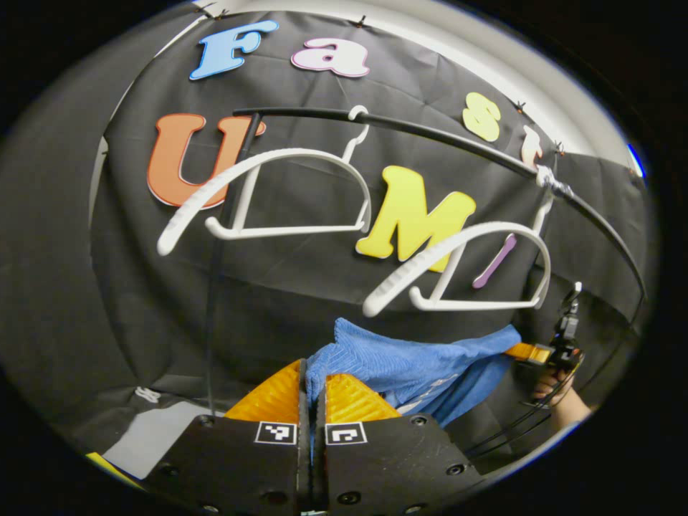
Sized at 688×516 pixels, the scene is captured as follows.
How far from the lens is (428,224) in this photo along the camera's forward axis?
0.647 metres

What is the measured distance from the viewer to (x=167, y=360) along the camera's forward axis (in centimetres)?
64.9

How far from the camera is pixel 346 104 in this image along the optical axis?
18.45 inches

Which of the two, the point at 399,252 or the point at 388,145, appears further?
the point at 399,252

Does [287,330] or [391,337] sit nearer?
[287,330]

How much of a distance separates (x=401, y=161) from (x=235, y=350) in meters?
0.877

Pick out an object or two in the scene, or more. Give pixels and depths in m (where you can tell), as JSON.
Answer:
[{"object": "blue garment", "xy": [409, 365]}, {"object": "black rail", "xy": [431, 132], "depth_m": 0.200}]

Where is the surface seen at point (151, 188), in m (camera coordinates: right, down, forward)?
(-0.490, -0.214, 0.410)

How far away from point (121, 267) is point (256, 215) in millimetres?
515

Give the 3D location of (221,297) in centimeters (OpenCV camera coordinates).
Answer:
(-35.4, 13.0, 59.0)

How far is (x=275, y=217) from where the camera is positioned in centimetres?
54.0

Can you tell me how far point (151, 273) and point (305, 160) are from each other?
585 millimetres

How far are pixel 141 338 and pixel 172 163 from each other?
2.438ft

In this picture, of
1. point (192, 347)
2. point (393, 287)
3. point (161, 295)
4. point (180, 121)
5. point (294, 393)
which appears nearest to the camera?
point (294, 393)

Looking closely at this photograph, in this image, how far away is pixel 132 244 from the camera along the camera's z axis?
454mm

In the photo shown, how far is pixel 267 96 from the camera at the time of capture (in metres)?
0.412

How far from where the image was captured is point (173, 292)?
551 mm

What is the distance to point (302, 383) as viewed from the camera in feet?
0.337
